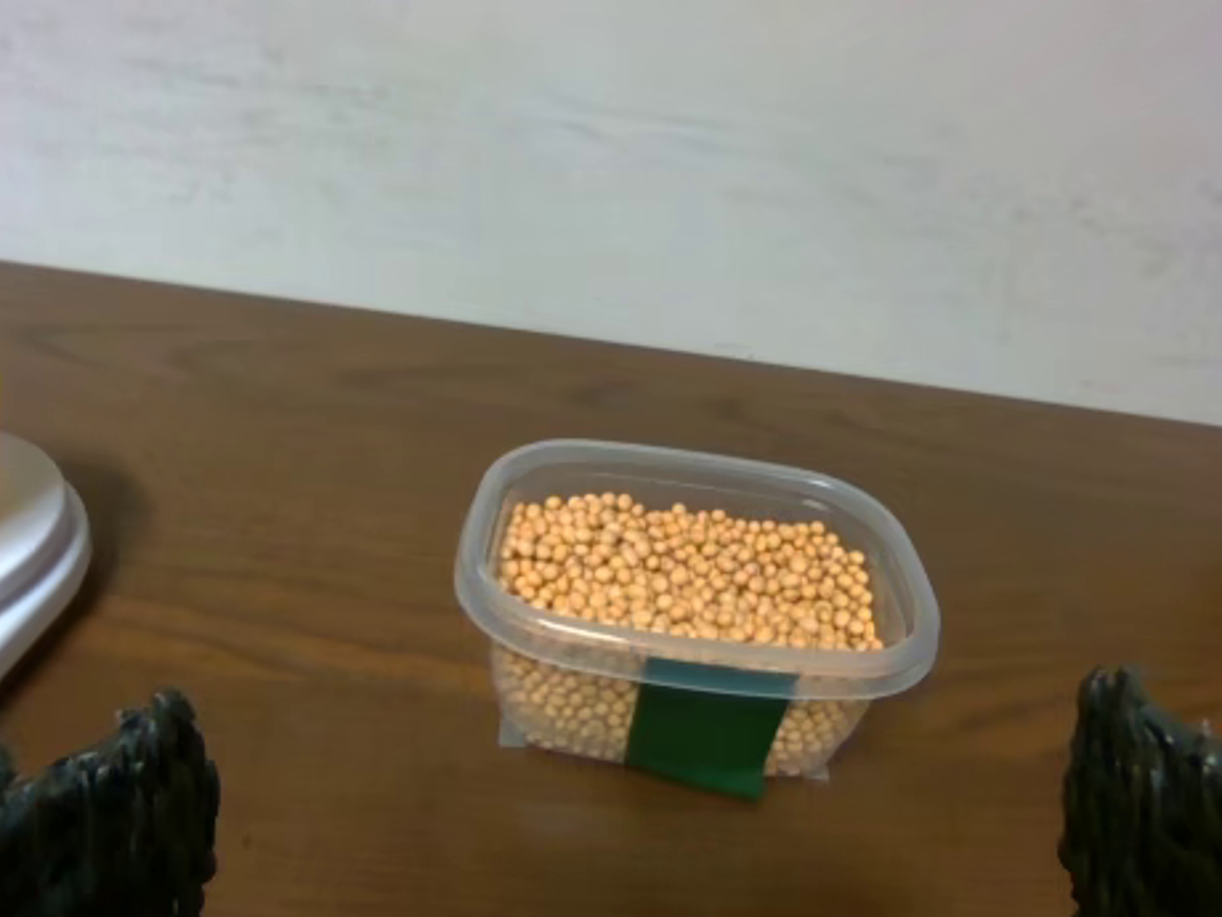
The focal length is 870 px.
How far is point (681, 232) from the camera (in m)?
0.582
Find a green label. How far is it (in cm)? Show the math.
Position in the image: (702, 732)
Endpoints: (636, 705), (773, 738)
Size in pixels = √((773 − 636)² + (738 − 705)²) = 141 px
True size ≈ 4.6 cm
Distance = focal length × true size / size in pixels = 870 × 4.6 / 141 = 28.4 cm
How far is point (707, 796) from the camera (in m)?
0.295
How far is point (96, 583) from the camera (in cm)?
34.8
